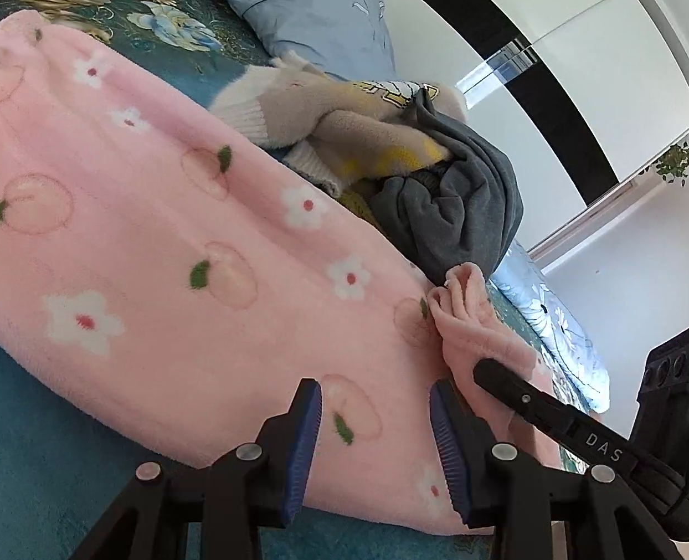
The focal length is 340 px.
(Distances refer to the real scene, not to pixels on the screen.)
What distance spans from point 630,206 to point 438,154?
402.3cm

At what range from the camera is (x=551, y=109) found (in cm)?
149.3

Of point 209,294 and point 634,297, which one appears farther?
point 634,297

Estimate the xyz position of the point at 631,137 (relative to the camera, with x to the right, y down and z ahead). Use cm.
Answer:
(173.7, -93.5, 140.8)

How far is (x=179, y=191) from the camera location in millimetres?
181

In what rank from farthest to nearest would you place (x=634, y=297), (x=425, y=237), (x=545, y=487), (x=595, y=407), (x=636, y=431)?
(x=634, y=297), (x=595, y=407), (x=425, y=237), (x=636, y=431), (x=545, y=487)

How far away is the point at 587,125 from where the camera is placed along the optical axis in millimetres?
1471

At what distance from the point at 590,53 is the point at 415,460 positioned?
7.278 feet

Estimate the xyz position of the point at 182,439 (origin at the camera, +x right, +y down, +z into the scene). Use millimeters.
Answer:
(-60, 56, 103)

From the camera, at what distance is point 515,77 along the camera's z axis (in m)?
1.453

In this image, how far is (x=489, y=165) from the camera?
360 mm

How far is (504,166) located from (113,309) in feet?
1.334

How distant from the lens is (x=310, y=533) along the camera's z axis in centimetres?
13.1

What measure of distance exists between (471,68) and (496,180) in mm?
1601

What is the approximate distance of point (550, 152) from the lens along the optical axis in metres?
1.623

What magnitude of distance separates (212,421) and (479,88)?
1956 millimetres

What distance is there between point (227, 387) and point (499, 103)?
6.448ft

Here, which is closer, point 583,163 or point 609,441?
point 609,441

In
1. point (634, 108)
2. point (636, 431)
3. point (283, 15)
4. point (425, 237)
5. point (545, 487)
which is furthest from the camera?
point (634, 108)

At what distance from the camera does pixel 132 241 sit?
13.9cm

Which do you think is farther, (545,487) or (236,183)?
(236,183)

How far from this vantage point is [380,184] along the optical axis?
38.5cm

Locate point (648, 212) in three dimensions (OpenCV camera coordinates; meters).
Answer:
(3.258, -0.816, 2.533)
